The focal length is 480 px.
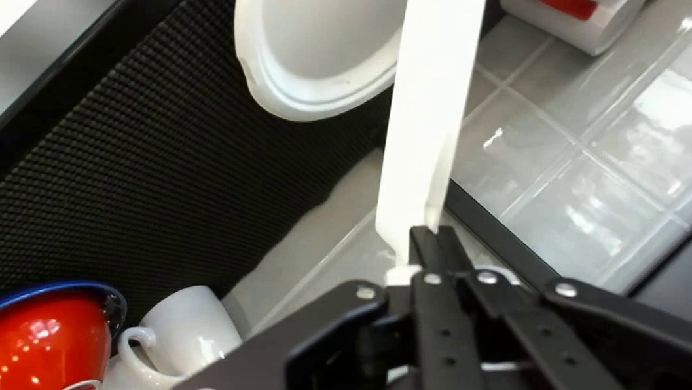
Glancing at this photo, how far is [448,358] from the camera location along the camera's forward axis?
0.089 m

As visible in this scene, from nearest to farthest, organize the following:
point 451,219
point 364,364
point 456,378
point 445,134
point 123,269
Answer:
point 456,378
point 364,364
point 445,134
point 123,269
point 451,219

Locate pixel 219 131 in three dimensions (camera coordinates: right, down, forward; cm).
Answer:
(-9.2, -4.6, 35.1)

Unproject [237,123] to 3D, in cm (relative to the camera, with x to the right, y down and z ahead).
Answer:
(-8.0, -5.3, 35.8)

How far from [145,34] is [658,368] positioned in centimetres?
26.2

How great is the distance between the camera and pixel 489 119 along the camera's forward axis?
0.522 meters

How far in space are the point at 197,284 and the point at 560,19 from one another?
44.0cm

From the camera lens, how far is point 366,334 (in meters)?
0.117

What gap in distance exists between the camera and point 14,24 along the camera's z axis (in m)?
0.252

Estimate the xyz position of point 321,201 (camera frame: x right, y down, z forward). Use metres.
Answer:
(-0.028, 0.008, 0.546)

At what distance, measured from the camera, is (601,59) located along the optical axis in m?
0.504

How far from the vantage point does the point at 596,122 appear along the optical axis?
0.489 meters

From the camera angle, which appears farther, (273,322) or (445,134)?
(273,322)

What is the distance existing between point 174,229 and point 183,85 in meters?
0.143

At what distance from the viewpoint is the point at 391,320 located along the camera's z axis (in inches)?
4.75

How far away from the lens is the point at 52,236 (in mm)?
312

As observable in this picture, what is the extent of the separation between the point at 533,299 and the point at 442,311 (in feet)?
0.098

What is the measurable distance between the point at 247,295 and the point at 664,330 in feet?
1.561

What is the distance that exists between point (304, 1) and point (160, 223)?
0.666 feet

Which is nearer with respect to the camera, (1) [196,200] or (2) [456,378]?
(2) [456,378]

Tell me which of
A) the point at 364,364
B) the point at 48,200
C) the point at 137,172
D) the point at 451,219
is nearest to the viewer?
the point at 364,364

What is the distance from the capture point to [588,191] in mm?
470

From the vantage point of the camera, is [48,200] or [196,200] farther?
[196,200]
